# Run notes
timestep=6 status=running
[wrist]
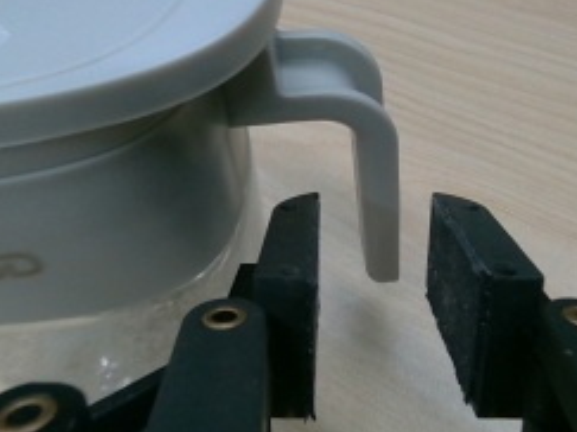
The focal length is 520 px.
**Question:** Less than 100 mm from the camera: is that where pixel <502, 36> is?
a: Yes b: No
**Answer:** b

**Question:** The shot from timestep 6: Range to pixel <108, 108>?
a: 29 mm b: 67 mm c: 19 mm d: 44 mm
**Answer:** b

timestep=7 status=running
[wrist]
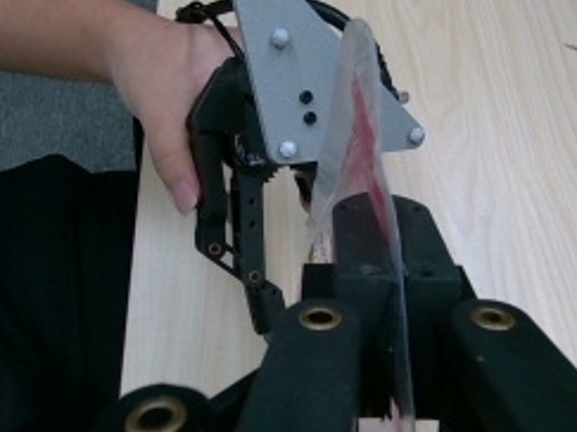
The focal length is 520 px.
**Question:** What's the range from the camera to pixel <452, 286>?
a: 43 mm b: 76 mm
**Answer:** b

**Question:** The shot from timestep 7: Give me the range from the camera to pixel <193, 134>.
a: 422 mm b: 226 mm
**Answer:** b

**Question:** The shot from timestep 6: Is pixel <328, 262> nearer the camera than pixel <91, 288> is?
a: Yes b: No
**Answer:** b

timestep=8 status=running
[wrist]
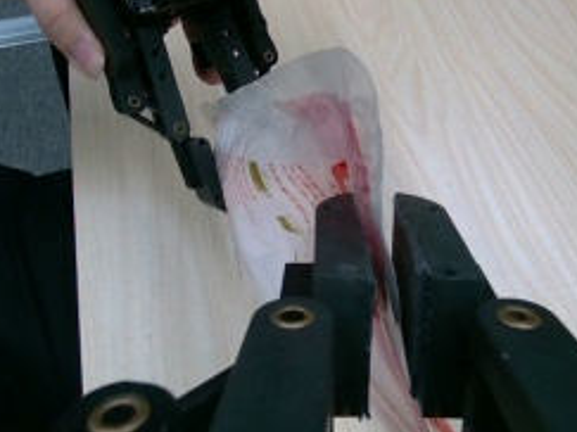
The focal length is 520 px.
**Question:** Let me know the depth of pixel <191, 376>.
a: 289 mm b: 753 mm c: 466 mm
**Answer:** a

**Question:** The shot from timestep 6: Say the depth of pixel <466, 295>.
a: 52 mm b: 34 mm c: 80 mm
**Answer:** c

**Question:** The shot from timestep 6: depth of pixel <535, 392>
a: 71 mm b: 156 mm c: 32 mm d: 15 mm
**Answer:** a

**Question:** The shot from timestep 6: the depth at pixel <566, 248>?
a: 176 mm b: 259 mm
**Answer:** a

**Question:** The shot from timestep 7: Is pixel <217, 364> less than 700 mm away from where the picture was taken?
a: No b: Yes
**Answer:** b

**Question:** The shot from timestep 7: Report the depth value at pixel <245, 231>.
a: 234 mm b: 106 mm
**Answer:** a

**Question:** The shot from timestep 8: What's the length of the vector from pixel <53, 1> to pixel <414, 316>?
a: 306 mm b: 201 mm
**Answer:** b

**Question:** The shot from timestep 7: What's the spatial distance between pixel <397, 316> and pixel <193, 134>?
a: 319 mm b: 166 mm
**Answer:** b

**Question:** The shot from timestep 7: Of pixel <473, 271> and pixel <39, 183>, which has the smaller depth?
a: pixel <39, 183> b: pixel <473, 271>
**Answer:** b

